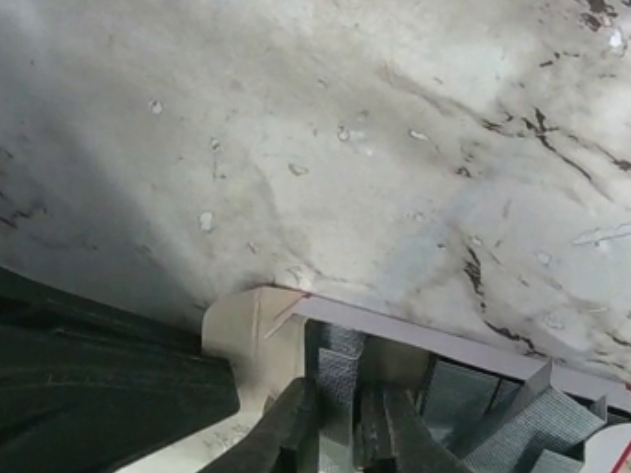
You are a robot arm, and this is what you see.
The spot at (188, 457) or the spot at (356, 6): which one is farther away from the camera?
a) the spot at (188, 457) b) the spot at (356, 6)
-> a)
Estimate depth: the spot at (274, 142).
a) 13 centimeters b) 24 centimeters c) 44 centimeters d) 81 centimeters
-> a)
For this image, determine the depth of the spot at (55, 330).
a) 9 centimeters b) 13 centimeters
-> b)
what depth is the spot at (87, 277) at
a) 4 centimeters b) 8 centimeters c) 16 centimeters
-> c)
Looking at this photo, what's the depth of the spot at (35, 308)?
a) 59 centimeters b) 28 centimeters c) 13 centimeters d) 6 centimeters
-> c)
